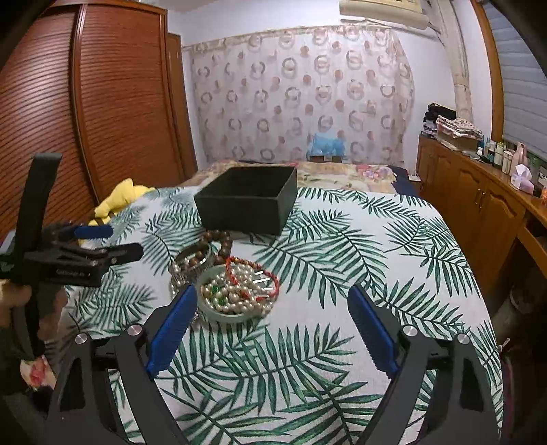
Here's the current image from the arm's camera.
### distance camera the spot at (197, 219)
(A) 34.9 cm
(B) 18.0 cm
A

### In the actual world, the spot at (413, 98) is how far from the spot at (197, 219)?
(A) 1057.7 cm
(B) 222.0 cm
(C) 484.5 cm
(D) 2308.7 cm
B

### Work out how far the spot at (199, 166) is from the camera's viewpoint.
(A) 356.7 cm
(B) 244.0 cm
B

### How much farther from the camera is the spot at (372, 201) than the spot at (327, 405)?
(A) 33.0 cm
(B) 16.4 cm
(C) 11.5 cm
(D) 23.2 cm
D

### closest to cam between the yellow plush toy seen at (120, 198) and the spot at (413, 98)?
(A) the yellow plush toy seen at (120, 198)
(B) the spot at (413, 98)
A

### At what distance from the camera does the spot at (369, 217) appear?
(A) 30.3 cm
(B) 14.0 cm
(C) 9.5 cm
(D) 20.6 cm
A

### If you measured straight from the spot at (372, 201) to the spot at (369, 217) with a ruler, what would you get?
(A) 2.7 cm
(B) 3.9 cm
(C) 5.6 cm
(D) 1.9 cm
C

